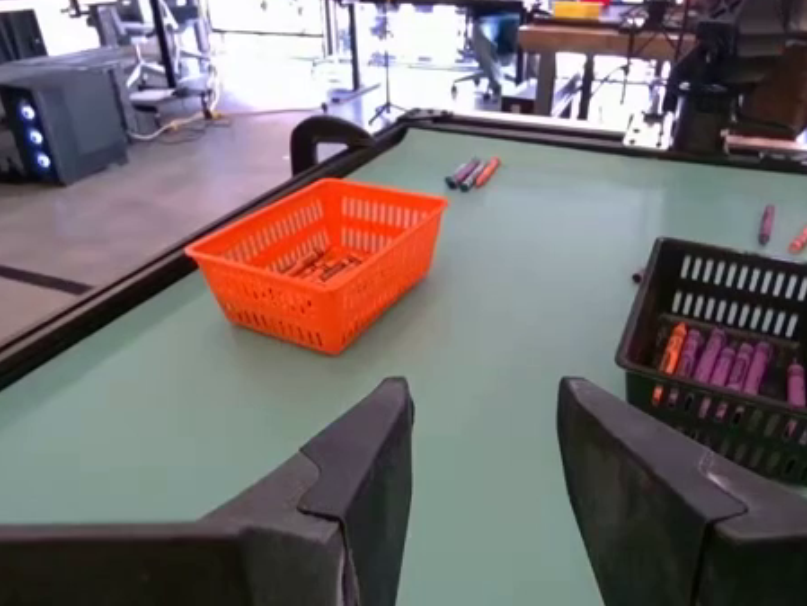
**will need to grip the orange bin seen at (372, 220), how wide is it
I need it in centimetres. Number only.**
17.7

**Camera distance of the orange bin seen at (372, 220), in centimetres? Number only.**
47.1

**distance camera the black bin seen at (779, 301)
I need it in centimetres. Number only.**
37.5

